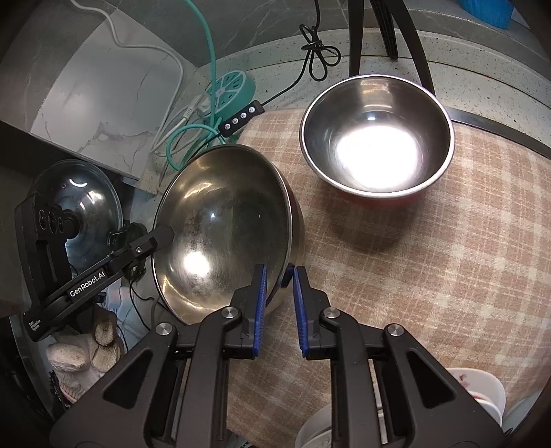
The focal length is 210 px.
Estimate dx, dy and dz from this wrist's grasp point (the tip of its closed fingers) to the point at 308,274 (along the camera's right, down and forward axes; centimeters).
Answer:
(2.6, 1.2, 4.7)

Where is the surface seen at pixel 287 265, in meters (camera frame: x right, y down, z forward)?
(0.005, 0.025, 0.111)

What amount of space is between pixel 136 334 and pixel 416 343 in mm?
514

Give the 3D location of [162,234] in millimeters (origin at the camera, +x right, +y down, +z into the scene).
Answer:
(-105, 15, 176)

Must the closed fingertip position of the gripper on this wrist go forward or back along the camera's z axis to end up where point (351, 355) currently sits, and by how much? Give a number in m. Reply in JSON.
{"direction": "back", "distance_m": 0.076}

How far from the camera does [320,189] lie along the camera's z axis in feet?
0.622

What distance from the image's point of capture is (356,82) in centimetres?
13.8

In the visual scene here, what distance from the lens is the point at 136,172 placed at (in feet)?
1.162

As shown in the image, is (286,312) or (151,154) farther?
(151,154)

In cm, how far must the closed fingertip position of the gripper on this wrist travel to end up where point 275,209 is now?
5.1

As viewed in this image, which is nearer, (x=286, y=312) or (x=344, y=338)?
(x=344, y=338)

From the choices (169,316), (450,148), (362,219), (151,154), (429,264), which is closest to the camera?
(450,148)

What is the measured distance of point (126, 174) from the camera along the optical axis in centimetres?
34.0

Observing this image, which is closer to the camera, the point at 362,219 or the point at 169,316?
the point at 362,219

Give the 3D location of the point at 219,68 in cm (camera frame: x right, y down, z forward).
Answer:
(-12.3, -32.1, 36.3)

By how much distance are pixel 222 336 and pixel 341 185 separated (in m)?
0.099

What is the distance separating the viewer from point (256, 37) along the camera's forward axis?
0.892 ft

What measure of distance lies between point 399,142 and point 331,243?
0.102 m

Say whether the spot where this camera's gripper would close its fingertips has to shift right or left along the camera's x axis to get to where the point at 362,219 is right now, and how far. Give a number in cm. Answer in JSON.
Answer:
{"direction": "right", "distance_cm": 6.9}

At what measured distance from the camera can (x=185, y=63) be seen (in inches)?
14.11

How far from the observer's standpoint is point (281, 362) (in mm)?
168

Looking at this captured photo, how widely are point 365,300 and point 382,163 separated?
0.109 m

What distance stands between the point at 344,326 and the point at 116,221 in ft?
1.823

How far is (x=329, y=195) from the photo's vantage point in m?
0.184

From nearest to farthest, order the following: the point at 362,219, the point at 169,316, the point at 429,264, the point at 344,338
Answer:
the point at 344,338
the point at 429,264
the point at 362,219
the point at 169,316

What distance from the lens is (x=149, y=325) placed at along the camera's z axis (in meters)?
0.325

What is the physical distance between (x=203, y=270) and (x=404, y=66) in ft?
1.172
